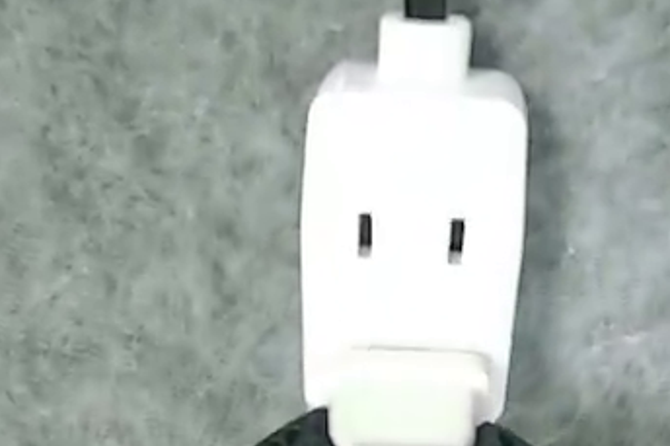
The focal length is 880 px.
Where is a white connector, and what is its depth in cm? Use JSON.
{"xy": [417, 137], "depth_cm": 11.3}
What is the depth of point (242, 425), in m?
0.157
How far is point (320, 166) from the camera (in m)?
0.115
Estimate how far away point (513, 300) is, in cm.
12.3
